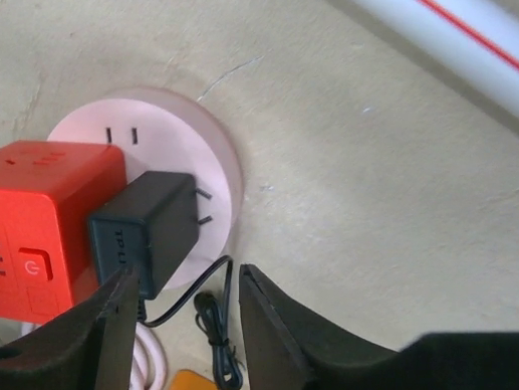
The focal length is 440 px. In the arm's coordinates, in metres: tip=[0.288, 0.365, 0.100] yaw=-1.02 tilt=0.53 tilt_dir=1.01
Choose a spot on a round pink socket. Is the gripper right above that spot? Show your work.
Round pink socket: pixel (147, 120)
Where the gripper would land: (222, 215)
Gap right in the image ≈ -0.034 m
Gap up in the image ≈ 0.042 m
Image right, in the arm's axes = (cos(yaw), sin(yaw)) = (cos(-1.02), sin(-1.02)) = (0.523, -0.852)
Image up, in the arm's axes = (-sin(yaw), cos(yaw)) = (0.852, 0.523)
Move = gap right × image right + gap up × image up = -0.034 × (0.523, -0.852) + 0.042 × (0.852, 0.523) = (0.018, 0.051) m
New position = tip + move = (0.288, 0.365) + (0.018, 0.051) = (0.306, 0.416) m
Distance to move = √(0.018² + 0.051²) = 0.054 m
Lined up (within 0.02 m)? 0.054 ≥ 0.02, so no
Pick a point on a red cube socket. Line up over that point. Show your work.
Red cube socket: pixel (10, 205)
Where the gripper would land: (222, 215)
Gap right in the image ≈ -0.063 m
Gap up in the image ≈ 0.021 m
Image right, in the arm's axes = (cos(yaw), sin(yaw)) = (cos(-1.02), sin(-1.02)) = (0.523, -0.852)
Image up, in the arm's axes = (-sin(yaw), cos(yaw)) = (0.852, 0.523)
Move = gap right × image right + gap up × image up = -0.063 × (0.523, -0.852) + 0.021 × (0.852, 0.523) = (-0.015, 0.065) m
New position = tip + move = (0.288, 0.365) + (-0.015, 0.065) = (0.273, 0.430) m
Distance to move = √((-0.015)² + 0.065²) = 0.067 m
Lined up before moving (within 0.02 m)? 0.067 ≥ 0.02, so no
